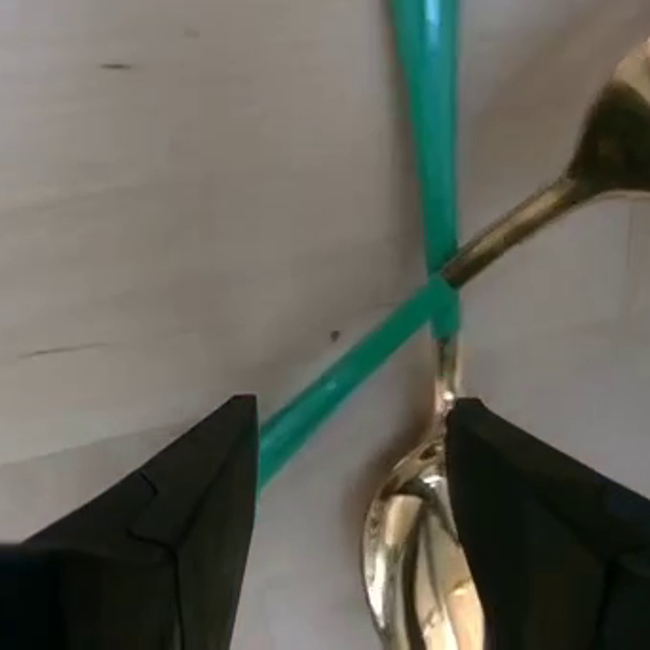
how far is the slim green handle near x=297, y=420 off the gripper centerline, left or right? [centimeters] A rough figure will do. 1 to the left
